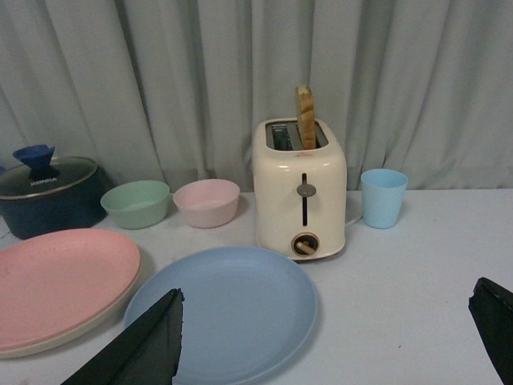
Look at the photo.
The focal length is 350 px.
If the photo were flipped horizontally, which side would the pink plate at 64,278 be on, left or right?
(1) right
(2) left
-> (1) right
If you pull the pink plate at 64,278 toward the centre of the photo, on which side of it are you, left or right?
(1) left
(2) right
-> (2) right
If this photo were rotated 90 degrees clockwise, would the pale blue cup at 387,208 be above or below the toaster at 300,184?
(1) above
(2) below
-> (2) below
